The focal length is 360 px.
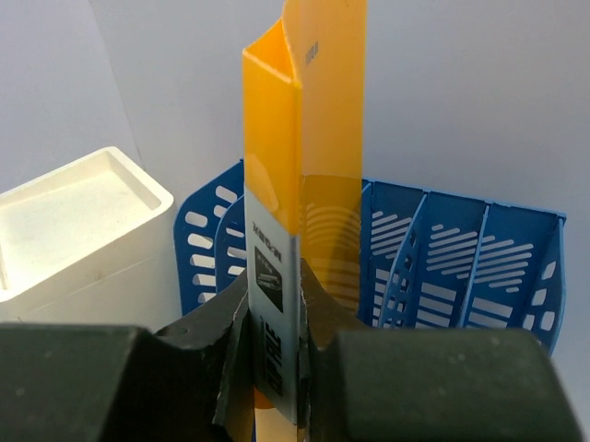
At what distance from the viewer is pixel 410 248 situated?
0.310 m

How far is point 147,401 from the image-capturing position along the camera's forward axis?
0.038 metres

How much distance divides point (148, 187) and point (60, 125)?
0.421 m

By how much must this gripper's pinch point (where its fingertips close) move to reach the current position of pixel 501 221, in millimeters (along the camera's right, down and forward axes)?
(180, -21, 152)

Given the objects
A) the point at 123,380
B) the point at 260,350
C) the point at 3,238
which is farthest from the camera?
the point at 3,238

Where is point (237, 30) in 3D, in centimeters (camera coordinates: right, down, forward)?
(-7.8, -26.4, 48.3)

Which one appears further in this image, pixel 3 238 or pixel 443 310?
pixel 3 238

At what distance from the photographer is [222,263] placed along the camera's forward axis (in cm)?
34.3

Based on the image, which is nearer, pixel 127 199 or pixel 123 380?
pixel 123 380

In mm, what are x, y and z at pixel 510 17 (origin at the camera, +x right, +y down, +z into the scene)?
(168, -164, 279)

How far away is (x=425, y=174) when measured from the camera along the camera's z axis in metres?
0.383

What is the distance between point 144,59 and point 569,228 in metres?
0.693

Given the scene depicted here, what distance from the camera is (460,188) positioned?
14.31 inches

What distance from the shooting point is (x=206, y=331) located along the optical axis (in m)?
0.075

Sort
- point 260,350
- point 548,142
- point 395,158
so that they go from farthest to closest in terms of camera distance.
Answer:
1. point 395,158
2. point 548,142
3. point 260,350

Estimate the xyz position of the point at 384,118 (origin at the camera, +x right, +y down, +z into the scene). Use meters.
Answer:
(0.096, -0.116, 0.386)

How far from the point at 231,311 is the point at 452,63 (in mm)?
323

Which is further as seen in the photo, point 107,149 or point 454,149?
point 107,149

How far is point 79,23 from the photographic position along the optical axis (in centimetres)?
67.6

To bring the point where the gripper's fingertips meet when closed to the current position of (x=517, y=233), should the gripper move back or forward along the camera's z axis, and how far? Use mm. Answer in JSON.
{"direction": "forward", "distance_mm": 150}

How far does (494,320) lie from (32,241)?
0.518 meters

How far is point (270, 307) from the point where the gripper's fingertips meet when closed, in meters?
0.066

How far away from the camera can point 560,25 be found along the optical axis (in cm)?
26.3

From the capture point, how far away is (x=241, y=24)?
1.556 ft

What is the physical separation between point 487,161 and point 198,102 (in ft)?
1.528

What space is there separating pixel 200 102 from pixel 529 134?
1.603 ft

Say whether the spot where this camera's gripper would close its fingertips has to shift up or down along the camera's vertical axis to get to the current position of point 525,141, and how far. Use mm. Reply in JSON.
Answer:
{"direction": "up", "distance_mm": 90}
